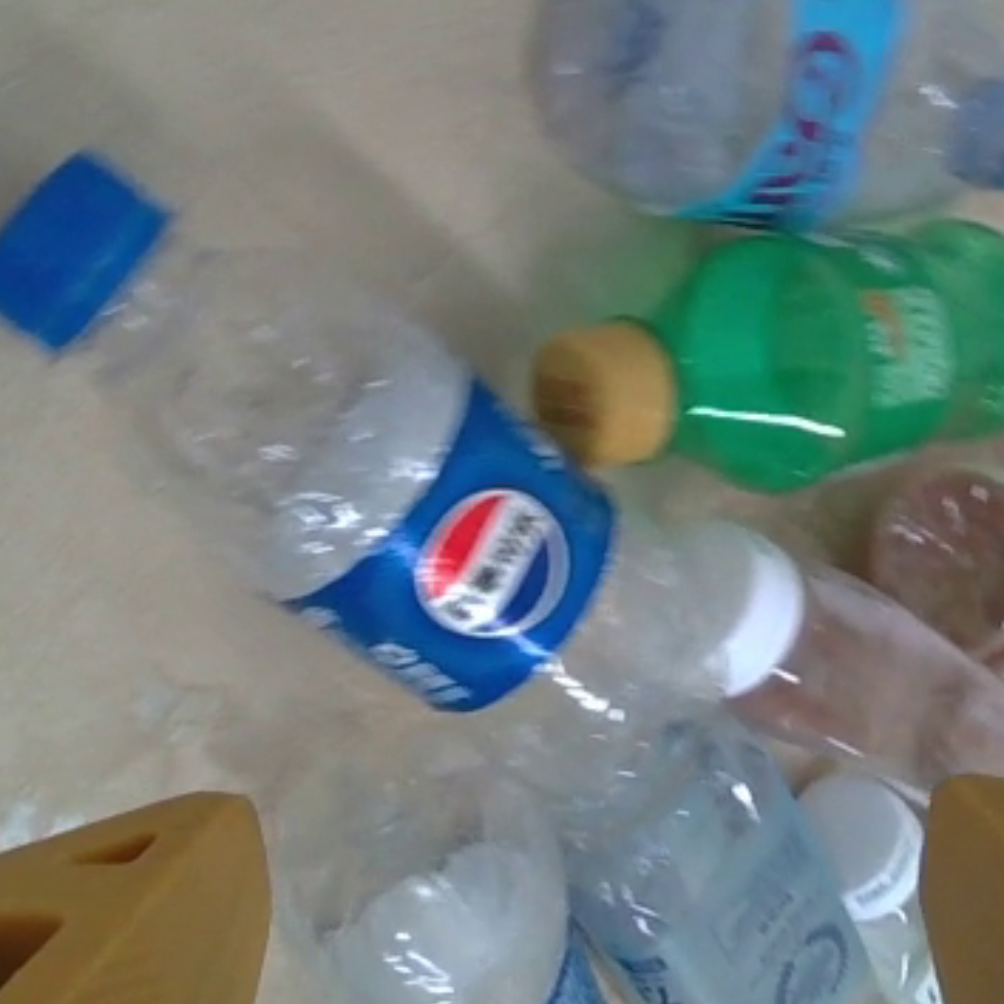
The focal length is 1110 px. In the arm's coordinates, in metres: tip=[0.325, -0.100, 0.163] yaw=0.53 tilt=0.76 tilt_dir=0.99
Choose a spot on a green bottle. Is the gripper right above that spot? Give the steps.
Green bottle: pixel (826, 355)
Going straight down, the gripper lands at: (71, 525)
Gap right in the image: about 0.143 m
Gap up in the image: about 0.030 m
Image right, in the arm's axes = (cos(yaw), sin(yaw)) = (cos(0.53), sin(0.53)) = (0.863, 0.506)
Image up, in the arm's axes = (-sin(yaw), cos(yaw)) = (-0.506, 0.863)
Move = gap right * image right + gap up * image up = 0.143 * (0.863, 0.506) + 0.030 * (-0.506, 0.863) = (0.108, 0.098) m
Goal = tip + move = (0.325, -0.100) + (0.108, 0.098) = (0.433, -0.002) m
Distance to move = sqrt(0.108^2 + 0.098^2) = 0.146 m
Lined up (within 0.02 m)? 0.146 >= 0.02, so no
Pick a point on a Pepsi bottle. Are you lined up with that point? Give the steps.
Pepsi bottle: pixel (361, 497)
Going straight down, the gripper lands at: (71, 525)
Gap right in the image: about 0.031 m
Gap up in the image: about 0.011 m
Image right, in the arm's axes = (cos(yaw), sin(yaw)) = (cos(0.53), sin(0.53)) = (0.863, 0.506)
Image up, in the arm's axes = (-sin(yaw), cos(yaw)) = (-0.506, 0.863)
Move = gap right * image right + gap up * image up = 0.031 * (0.863, 0.506) + 0.011 * (-0.506, 0.863) = (0.021, 0.025) m
Goal = tip + move = (0.325, -0.100) + (0.021, 0.025) = (0.346, -0.075) m
Distance to move = sqrt(0.021^2 + 0.025^2) = 0.033 m
Lined up (within 0.02 m)? 0.033 >= 0.02, so no
